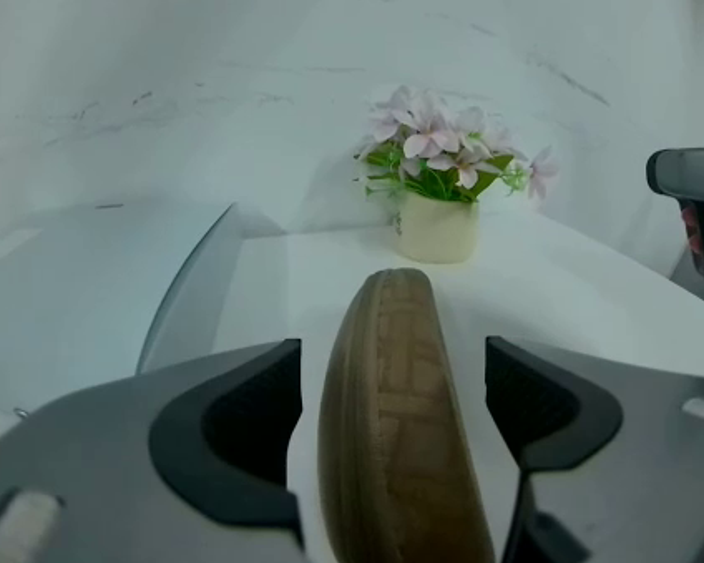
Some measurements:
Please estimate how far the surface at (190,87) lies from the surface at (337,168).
19.8 cm

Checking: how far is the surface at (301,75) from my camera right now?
22.1 cm

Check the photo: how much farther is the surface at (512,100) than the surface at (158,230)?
10.3 cm

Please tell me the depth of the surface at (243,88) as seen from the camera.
21.6 cm

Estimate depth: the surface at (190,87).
19.9 cm

